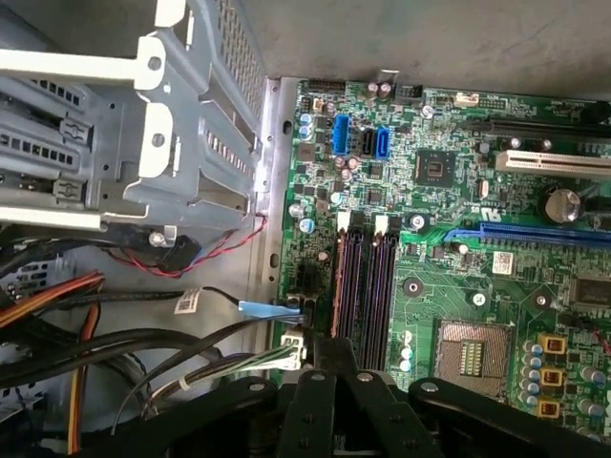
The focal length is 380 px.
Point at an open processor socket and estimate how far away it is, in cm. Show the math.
Position in the image: (467, 353)
Edges: (435, 355), (508, 362)
Apparent size = sqrt((508 - 435)**2 + (362 - 355)**2) = 73 px
Real size ~ 4.3 cm
Distance from the camera = focal length * real size / apparent size = 380 * 4.3 / 73 = 22.4 cm
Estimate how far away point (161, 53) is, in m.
0.086
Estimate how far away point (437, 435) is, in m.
0.101
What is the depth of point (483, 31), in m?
0.169
